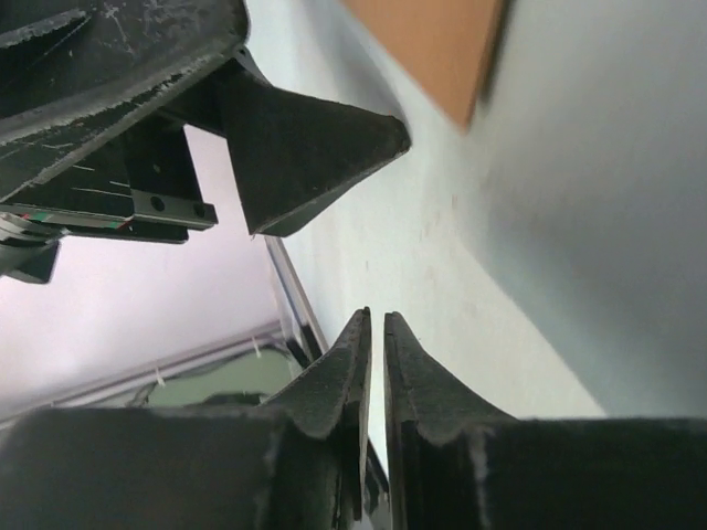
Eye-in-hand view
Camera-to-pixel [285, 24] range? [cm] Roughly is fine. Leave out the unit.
28

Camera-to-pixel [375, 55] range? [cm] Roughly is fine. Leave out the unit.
17

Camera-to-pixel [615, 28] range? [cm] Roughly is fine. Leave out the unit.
8

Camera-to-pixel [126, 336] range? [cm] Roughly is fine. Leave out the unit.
75

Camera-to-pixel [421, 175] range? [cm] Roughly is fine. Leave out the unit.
16

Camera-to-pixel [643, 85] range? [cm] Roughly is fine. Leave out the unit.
7

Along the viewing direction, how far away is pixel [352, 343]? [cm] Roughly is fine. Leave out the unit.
11

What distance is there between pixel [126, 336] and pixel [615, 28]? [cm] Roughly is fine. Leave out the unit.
80

